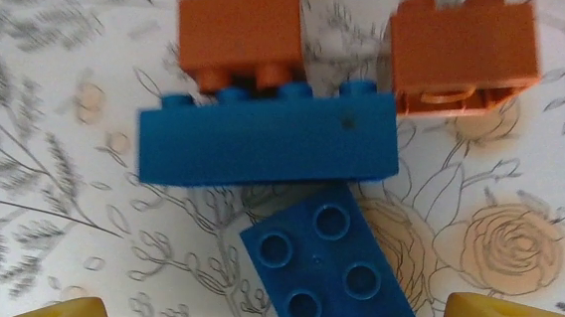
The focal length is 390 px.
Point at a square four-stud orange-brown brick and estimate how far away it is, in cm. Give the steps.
Pixel: (243, 33)
Edges: (180, 43), (301, 34)
Size in pixels = sqrt((301 - 180)^2 + (43 - 34)^2) = 121 px
Actual size ≈ 3.1 cm
Depth = focal length * actual size / size in pixels = 390 * 3.1 / 121 = 10.0 cm
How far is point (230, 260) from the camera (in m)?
0.123
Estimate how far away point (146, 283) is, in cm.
12.7
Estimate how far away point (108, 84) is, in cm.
13.5
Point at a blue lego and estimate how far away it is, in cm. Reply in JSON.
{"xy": [344, 312], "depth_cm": 9.7}
